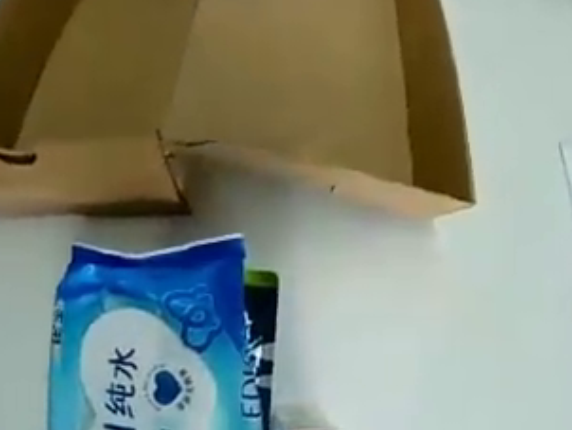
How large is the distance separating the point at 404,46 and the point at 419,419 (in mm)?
257

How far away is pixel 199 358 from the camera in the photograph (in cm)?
17.7

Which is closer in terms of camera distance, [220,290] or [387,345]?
[220,290]

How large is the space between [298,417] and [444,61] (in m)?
0.239

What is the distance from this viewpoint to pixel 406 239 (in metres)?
0.236

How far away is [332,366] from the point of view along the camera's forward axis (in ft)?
0.684

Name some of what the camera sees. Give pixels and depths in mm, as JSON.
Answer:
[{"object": "wipes pack", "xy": [146, 408], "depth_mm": 166}, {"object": "table", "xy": [483, 332], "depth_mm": 217}, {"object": "open shoe box", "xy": [199, 48], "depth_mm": 174}]

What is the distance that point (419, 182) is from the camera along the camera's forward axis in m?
0.234

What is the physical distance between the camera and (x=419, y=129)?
9.57 inches

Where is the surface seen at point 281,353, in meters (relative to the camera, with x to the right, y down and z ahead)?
(-0.003, 0.075, 0.210)

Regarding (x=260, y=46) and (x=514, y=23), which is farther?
(x=514, y=23)

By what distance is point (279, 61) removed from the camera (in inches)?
7.99

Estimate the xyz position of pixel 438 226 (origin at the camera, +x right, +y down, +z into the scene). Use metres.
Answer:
(0.096, 0.005, 0.240)

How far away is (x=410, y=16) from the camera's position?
27.5 cm

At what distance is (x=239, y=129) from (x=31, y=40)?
0.220 metres

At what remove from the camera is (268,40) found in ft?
0.662

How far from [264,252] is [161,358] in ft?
0.279
